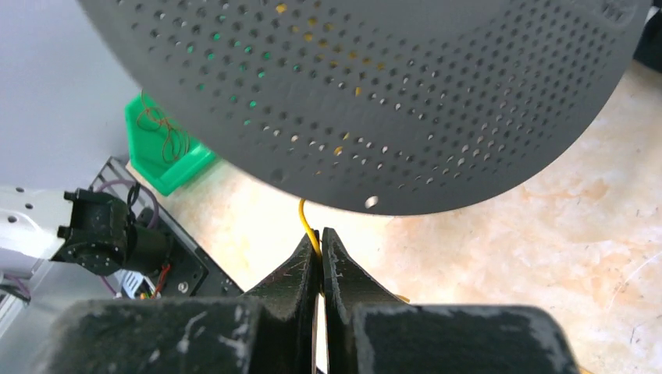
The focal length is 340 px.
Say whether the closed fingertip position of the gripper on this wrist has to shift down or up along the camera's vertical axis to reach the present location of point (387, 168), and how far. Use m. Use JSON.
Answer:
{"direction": "up", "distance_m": 0.027}

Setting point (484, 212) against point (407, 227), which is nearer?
point (484, 212)

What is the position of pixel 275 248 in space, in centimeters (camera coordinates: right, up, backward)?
(-6.8, -7.3, -41.8)

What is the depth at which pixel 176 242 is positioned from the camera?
19.43 inches

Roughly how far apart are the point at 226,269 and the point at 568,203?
0.389m

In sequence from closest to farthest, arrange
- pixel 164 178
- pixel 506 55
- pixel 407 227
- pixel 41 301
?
pixel 506 55, pixel 407 227, pixel 164 178, pixel 41 301

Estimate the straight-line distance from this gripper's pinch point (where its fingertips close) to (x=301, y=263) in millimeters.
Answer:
49

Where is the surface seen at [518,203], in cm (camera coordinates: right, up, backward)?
(17.3, -1.3, -31.0)

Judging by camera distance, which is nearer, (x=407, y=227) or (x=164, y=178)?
(x=407, y=227)

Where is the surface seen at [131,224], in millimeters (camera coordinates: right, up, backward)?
(-269, -47, -452)

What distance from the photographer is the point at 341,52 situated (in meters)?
0.096

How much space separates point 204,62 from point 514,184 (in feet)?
0.351

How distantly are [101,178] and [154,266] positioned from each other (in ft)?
1.059

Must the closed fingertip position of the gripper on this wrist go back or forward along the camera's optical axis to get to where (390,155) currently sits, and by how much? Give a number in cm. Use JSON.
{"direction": "back", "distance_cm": 4.5}

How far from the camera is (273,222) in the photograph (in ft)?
1.427

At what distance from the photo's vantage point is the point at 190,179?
546mm

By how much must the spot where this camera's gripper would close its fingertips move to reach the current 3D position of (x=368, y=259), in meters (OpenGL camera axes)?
(0.043, -0.054, -0.209)

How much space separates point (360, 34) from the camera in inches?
3.80

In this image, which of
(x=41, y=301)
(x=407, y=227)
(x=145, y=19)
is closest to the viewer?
(x=145, y=19)

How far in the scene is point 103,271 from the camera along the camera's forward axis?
416mm

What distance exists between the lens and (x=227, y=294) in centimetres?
42.4

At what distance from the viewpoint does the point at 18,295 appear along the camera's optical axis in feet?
2.059

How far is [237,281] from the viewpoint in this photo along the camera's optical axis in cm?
42.7

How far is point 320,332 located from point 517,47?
0.109 meters

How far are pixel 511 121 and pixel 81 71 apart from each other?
0.712 meters

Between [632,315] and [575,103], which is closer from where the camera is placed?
[575,103]

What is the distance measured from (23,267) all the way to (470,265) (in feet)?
2.647
